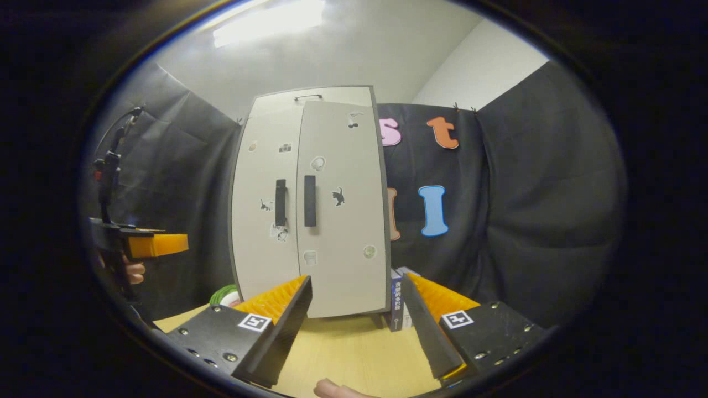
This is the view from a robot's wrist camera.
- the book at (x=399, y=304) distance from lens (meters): 0.49
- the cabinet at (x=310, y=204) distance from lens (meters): 0.41
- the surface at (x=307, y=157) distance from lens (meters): 0.46
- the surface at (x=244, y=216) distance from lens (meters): 0.46
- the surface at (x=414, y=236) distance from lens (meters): 0.92
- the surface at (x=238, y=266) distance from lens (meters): 0.42
